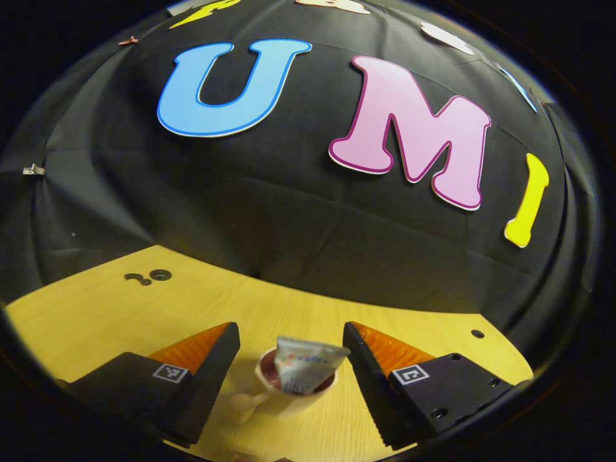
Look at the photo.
How far back from the lens is point x=211, y=251? Measure in millimeters.

463 millimetres

Guess how far point x=343, y=139 is from the lens. Measure in millimeters.

329 millimetres

Depth to point x=341, y=136, please. Measure in millimeters.

328 millimetres

farther from camera: point x=363, y=94 or point x=400, y=224?

Point x=400, y=224

How far would I have to move to get from point x=363, y=94 to point x=160, y=209 in a straight line? Measure in millimeters.

540 millimetres

